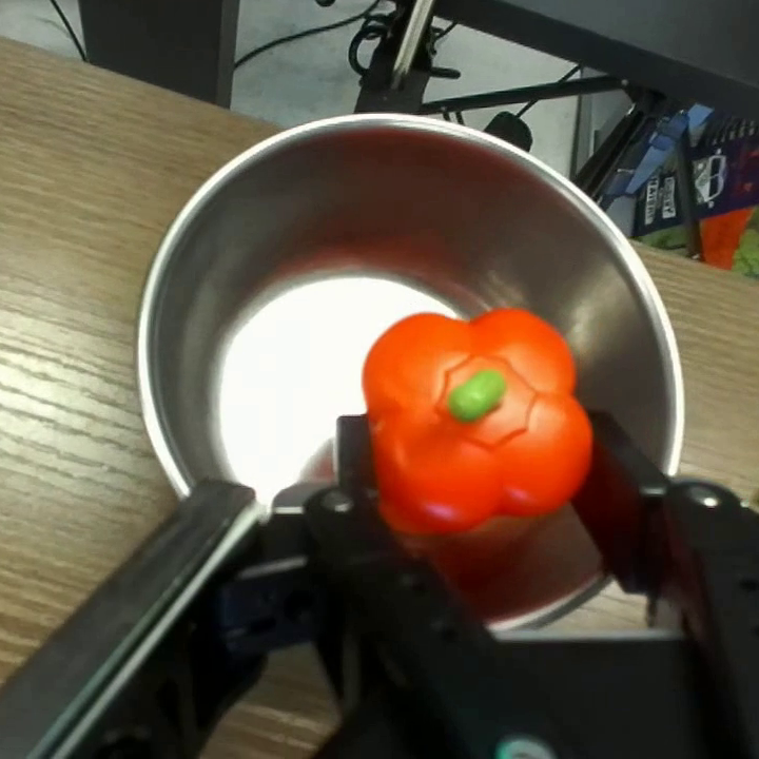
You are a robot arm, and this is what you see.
In this image, is the pepper at (455, 473) narrower than 3 inches?
Yes

How far from the camera would you say the bowl at (354, 185) is (inches)? Reply in plain English.
About 8.1 inches from the camera.

